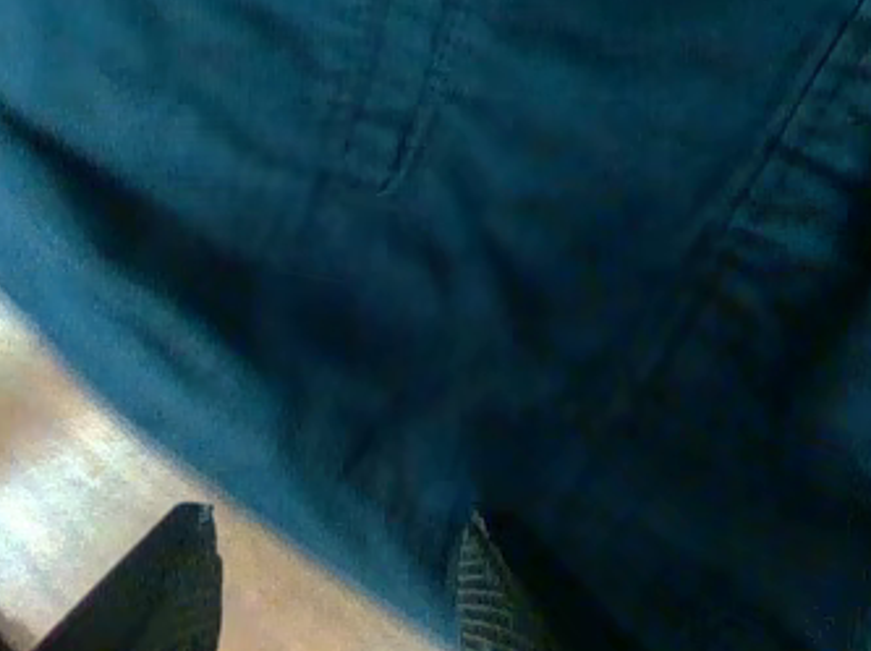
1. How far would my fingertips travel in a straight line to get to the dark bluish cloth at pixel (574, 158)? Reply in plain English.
The distance from the fingertips to the dark bluish cloth at pixel (574, 158) is 10 centimeters.
